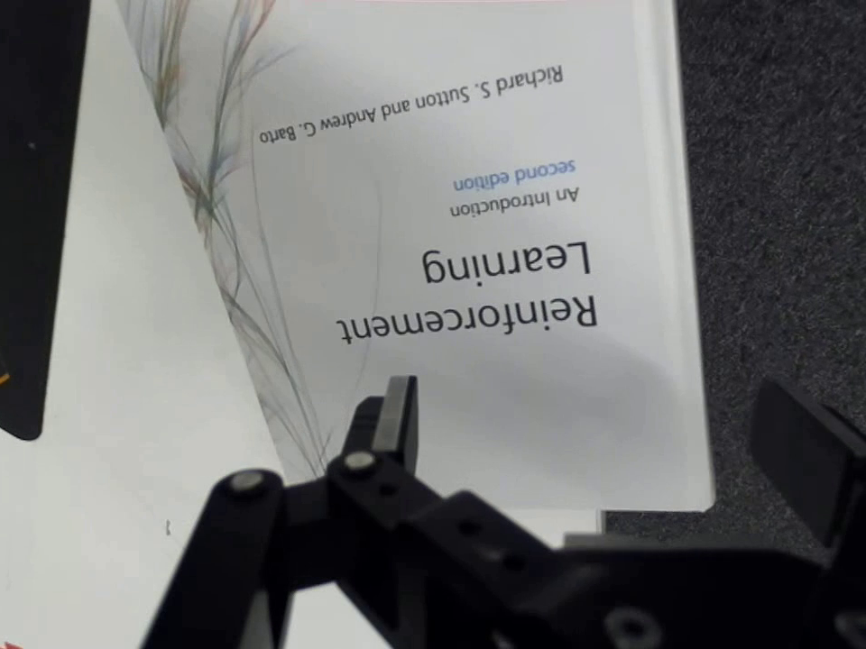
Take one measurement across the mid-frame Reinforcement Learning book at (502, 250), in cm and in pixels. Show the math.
Real size ≈ 18.0 cm
Edges: (211, 266), (689, 240)
Apparent size = √((689 − 211)² + (266 − 240)²) = 479 px
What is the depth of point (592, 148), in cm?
19.0
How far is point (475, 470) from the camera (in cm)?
25.0
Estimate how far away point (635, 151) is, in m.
0.187
